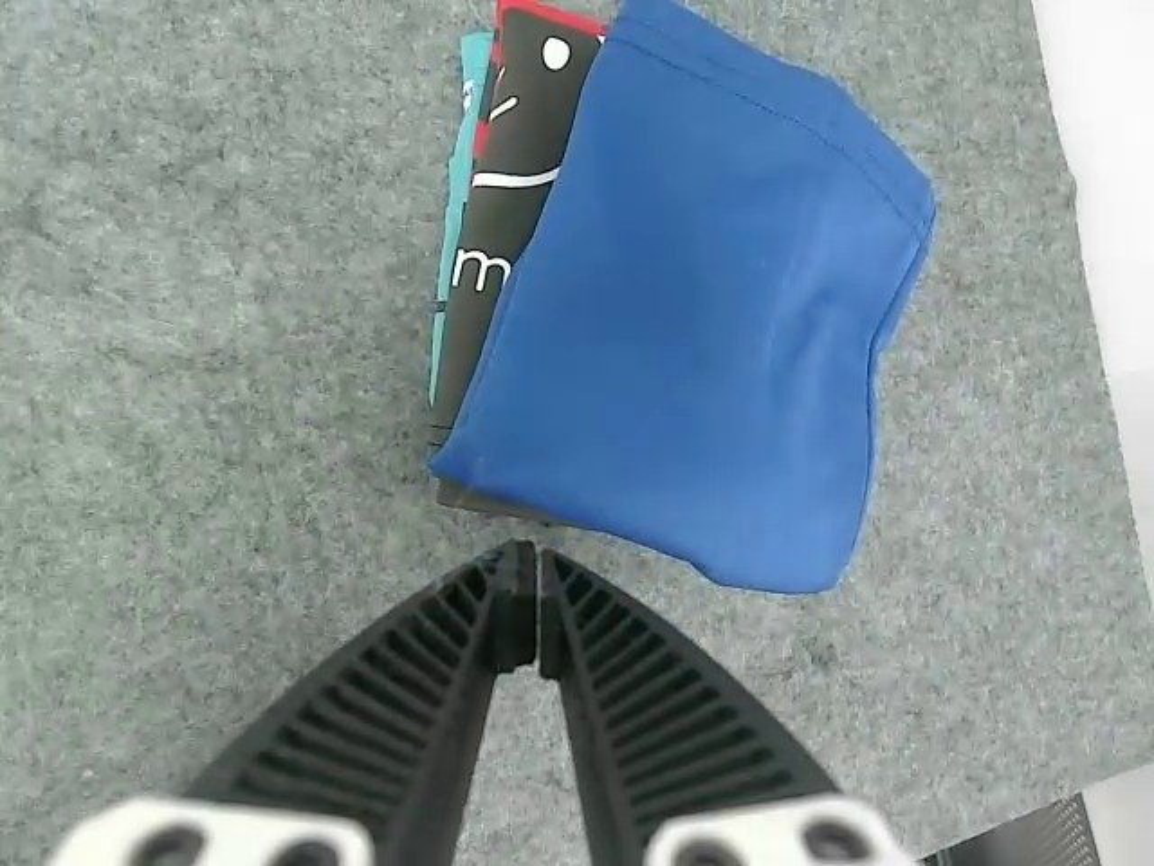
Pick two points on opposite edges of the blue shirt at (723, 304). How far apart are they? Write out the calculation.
Real size ~ 16.5 cm
Endpoints: (629, 538), (817, 75)
Apparent size = sqrt((817 - 629)**2 + (538 - 75)**2) = 500 px
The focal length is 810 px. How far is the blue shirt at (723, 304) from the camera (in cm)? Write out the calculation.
Depth = focal length * real size / apparent size = 810 * 16.5 / 500 = 26.7 cm
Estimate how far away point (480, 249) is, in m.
0.275
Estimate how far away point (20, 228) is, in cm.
27.3
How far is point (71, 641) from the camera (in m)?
0.271
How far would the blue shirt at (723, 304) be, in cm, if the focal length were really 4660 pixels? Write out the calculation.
Depth = focal length * real size / apparent size = 4660 * 16.5 / 500 = 153.8 cm
